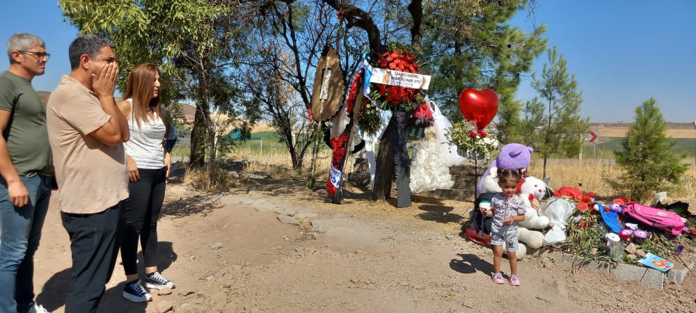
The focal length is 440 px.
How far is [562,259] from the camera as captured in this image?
4641mm

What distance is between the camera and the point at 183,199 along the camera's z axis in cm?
725

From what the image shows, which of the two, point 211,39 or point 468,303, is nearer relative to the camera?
point 468,303

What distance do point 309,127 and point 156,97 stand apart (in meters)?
9.45

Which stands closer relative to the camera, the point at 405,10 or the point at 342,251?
the point at 342,251

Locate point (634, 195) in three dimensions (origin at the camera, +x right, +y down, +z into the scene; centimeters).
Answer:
(576, 79, 875)

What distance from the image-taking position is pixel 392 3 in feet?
29.2

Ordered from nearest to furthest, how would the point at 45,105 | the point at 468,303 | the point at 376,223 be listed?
the point at 45,105 → the point at 468,303 → the point at 376,223

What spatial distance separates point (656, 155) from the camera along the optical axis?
8492mm

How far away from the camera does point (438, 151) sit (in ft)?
25.8

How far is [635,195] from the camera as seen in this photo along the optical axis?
873 cm

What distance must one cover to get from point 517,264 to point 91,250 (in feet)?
12.6

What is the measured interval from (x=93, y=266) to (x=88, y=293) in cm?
15

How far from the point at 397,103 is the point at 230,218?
3204mm

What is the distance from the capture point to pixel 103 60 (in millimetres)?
2359

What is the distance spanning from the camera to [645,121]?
340 inches

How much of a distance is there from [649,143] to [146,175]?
9.16 meters

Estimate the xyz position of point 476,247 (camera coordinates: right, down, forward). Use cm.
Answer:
(147, 104, 498)

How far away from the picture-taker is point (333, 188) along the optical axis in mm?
7480

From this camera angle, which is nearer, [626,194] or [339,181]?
[339,181]

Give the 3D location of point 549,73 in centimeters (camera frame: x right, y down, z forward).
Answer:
(537, -222, 1160)

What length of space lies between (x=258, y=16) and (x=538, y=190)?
18.3ft

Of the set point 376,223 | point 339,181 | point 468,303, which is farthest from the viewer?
point 339,181
